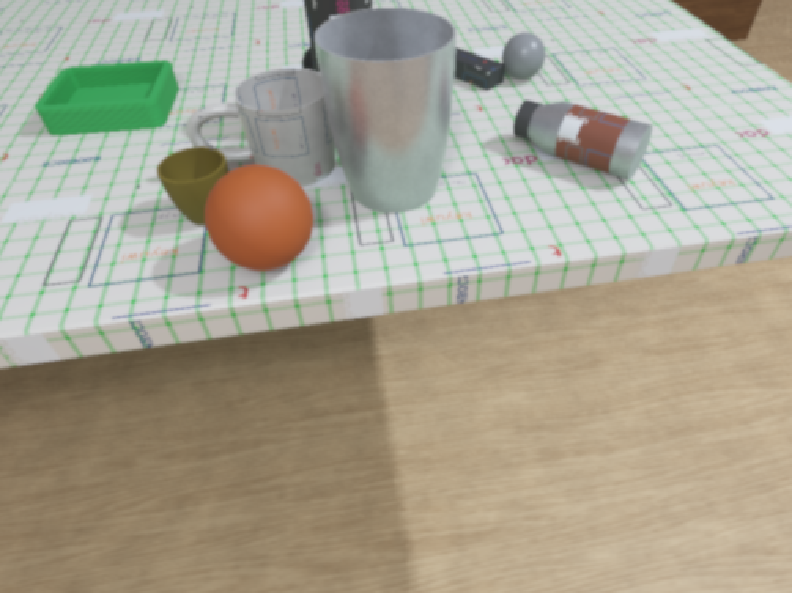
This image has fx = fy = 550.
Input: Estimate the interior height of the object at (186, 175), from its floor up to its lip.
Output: 4 cm
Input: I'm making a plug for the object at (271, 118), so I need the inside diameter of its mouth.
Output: 7 cm
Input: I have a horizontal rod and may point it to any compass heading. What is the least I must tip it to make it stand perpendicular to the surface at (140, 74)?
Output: 2 degrees
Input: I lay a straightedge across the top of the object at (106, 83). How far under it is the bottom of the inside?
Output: 2 cm
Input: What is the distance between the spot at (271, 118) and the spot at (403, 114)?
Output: 11 cm
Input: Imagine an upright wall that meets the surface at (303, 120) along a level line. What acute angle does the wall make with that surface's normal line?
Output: 89 degrees
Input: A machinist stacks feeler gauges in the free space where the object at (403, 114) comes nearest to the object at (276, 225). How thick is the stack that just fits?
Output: 4 cm
